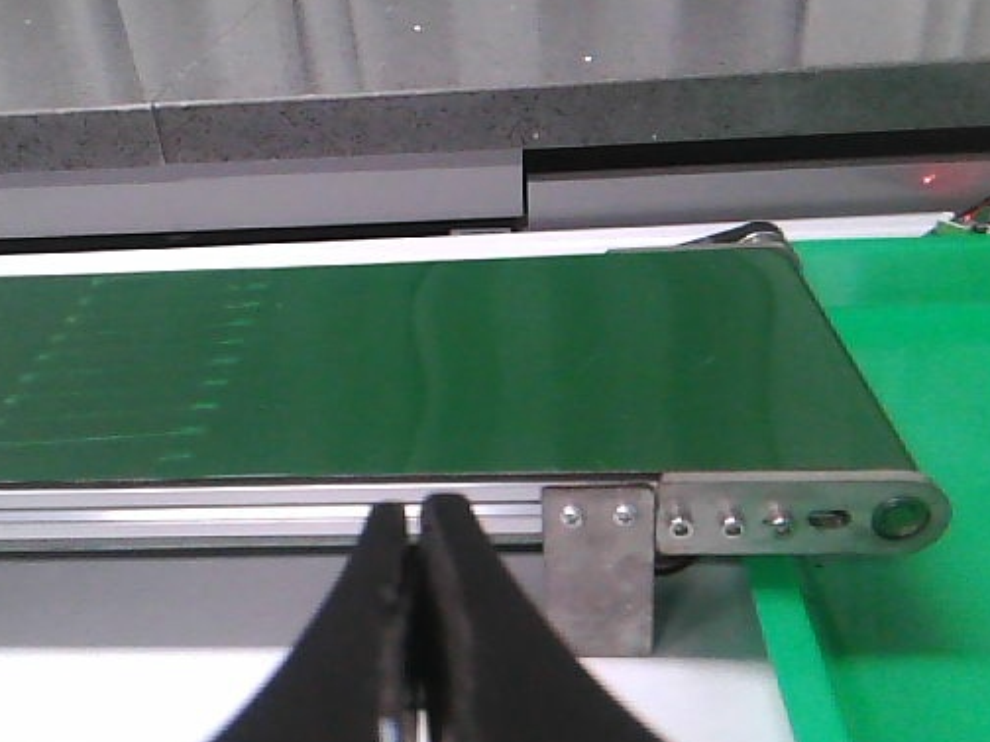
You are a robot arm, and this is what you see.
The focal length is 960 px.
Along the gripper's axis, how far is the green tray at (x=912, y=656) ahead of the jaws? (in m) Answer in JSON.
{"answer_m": 0.150}

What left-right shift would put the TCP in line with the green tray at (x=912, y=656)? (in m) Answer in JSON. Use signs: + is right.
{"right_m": 0.152}

